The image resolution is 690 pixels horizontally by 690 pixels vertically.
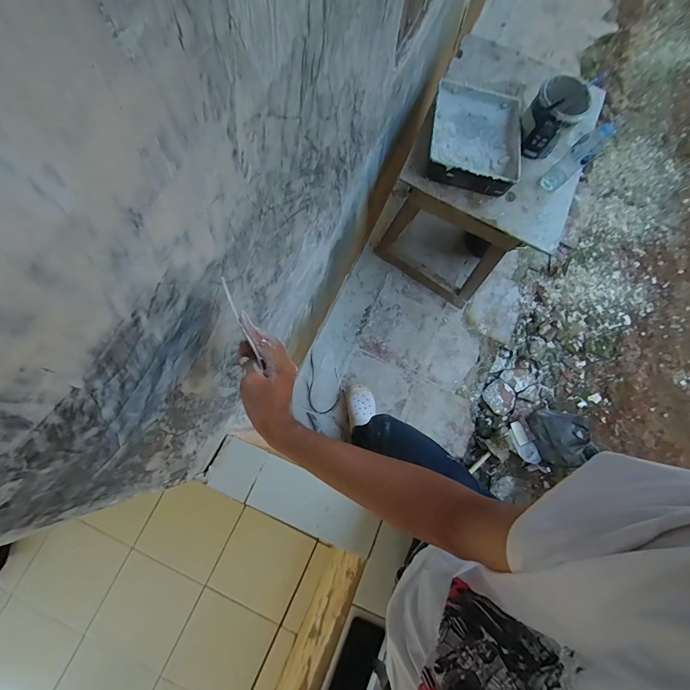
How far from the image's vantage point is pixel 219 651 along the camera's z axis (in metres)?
1.22

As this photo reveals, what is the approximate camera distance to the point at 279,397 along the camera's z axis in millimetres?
423

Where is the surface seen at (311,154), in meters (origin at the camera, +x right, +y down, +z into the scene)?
(-0.059, -0.336, 0.610)

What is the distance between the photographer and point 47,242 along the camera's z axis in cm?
23.6

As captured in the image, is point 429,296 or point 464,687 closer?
point 464,687

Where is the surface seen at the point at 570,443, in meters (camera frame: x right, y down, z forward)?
(0.911, 0.396, 1.397)

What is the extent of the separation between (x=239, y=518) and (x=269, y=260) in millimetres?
1092

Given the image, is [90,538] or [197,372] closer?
[197,372]

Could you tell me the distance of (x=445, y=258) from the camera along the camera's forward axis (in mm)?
1622

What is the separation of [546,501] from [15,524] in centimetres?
49.3

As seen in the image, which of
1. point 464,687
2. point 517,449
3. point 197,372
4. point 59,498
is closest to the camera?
point 464,687

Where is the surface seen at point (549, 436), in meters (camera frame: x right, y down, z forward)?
(0.859, 0.384, 1.449)

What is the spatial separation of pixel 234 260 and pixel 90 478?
327mm

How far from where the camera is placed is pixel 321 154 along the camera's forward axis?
65.3 centimetres

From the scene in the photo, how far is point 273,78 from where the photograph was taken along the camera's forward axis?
0.41m

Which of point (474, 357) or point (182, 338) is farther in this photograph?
point (474, 357)

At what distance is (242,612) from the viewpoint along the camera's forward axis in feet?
4.10

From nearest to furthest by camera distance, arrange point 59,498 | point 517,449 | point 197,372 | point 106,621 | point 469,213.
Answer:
point 59,498, point 197,372, point 469,213, point 106,621, point 517,449

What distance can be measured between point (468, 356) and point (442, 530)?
124.0 cm

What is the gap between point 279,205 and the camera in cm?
57.3

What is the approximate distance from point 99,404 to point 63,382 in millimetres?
63

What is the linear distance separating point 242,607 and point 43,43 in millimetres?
1555

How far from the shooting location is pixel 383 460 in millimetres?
411
